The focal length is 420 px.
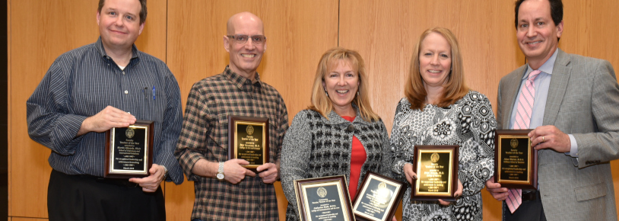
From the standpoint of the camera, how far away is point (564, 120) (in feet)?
7.09

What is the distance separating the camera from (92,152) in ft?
7.41

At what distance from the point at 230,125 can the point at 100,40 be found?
2.95 ft

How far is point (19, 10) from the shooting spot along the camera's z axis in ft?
15.4

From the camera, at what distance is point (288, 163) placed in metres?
2.23

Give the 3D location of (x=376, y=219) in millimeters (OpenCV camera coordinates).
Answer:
(347, 564, 2156)

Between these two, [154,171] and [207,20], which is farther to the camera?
[207,20]

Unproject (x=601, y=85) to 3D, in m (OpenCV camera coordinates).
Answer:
(1.52, -0.13, 2.11)

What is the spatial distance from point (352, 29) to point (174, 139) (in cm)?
233

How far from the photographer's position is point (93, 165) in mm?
2238

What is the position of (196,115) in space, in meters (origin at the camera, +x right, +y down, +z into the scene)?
(-0.65, 0.03, 2.43)

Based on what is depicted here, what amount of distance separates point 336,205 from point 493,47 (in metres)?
2.84

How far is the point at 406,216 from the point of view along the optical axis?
7.72ft

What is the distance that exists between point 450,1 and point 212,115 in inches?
112

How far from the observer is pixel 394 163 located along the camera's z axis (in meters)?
2.45

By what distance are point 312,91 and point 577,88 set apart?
1433mm

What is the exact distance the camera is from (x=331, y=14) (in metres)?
4.27

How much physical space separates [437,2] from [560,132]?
7.94 feet

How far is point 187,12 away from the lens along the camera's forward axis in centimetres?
446

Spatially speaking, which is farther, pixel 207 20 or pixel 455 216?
pixel 207 20
